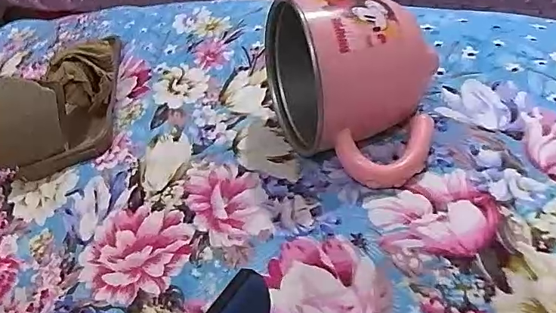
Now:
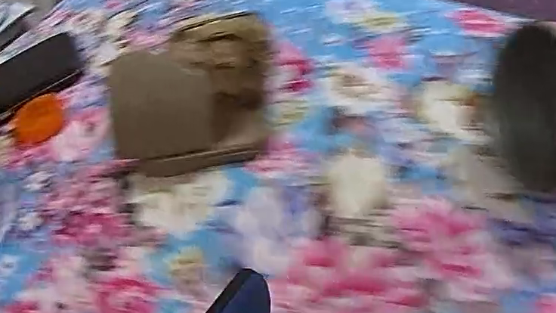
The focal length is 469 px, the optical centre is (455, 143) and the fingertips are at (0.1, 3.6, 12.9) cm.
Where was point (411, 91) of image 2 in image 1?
[223, 82]
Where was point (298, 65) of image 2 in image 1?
[143, 74]
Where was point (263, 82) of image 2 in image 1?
[112, 92]
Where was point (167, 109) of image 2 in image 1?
[30, 123]
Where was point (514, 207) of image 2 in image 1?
[286, 166]
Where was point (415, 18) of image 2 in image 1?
[239, 19]
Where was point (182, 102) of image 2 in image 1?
[40, 116]
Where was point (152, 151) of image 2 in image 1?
[21, 159]
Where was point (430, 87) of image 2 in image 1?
[239, 76]
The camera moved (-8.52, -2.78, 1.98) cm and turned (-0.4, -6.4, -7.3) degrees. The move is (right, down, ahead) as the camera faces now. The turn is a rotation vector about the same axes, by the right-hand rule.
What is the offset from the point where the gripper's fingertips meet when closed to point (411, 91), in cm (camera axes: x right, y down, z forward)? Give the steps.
Match in image 1: (223, 82)
Lens distortion: too large to triangulate
Depth ≈ 26.7 cm
Right of the camera = (x − centre x) × depth / focal length = (411 − 455) × 26.7 / 469 = -2.5 cm
Down from the camera = (y − centre y) × depth / focal length = (91 − 143) × 26.7 / 469 = -3.0 cm
From the fingertips = (right, down, depth) − fingertips = (-2.5, -3.0, 26.7) − (0.1, 3.6, 12.9) = (-2.6, -6.6, 13.8) cm
Would closing now pinch that exact spot? no
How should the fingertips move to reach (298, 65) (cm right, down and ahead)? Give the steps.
Match in image 1: (143, 74)
Lens distortion: too large to triangulate
Depth ≈ 28.1 cm
Right of the camera ≈ -9.9 cm
Down from the camera ≈ -4.9 cm
From the fingertips = (right, down, depth) − fingertips = (-9.9, -4.9, 28.1) − (0.1, 3.6, 12.9) = (-10.0, -8.5, 15.2) cm
Would closing now pinch that exact spot? no
